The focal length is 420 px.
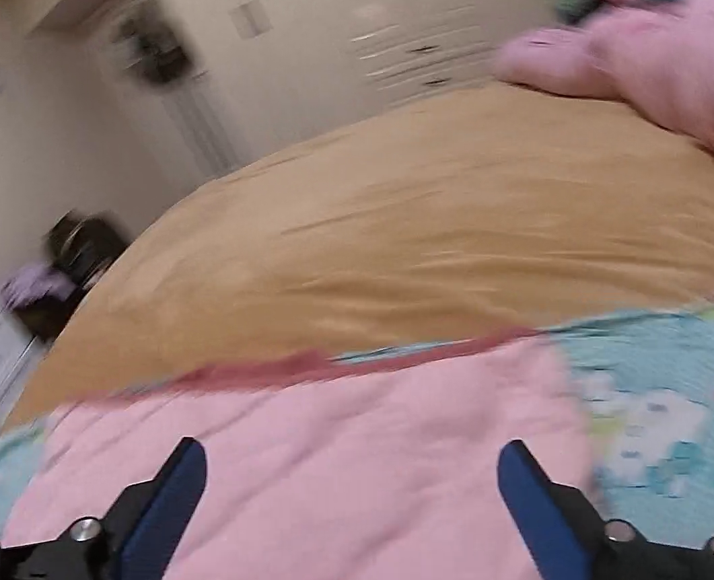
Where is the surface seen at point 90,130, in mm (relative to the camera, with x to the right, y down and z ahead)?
(-1881, -1204, 2352)

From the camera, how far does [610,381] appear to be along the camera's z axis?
247mm

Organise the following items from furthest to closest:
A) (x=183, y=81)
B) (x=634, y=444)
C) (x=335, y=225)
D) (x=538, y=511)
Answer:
(x=183, y=81)
(x=335, y=225)
(x=634, y=444)
(x=538, y=511)

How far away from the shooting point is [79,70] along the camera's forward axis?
226.9 cm

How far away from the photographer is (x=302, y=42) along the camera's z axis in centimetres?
197.8

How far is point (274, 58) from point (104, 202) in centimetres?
146.2

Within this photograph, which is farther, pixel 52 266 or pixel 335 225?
pixel 52 266

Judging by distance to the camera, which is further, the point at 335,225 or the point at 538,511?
the point at 335,225

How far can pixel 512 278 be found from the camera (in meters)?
0.382

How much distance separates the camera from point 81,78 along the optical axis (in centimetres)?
229.6

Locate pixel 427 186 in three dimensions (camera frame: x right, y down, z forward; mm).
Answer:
(114, -169, 652)

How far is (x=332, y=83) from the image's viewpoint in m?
2.117

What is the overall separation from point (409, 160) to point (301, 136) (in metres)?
1.691

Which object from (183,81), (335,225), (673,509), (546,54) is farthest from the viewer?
(183,81)

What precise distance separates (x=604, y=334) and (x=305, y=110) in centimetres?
226.2

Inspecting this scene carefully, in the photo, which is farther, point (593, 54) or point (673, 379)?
point (593, 54)

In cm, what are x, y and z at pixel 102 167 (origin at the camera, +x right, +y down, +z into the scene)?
(-177.3, -91.6, 242.8)

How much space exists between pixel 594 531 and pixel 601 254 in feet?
1.218

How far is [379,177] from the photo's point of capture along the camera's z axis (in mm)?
778

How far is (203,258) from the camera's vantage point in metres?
0.805

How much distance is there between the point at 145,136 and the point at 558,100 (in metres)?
3.026

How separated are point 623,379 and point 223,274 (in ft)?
2.016

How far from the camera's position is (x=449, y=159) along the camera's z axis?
28.51 inches
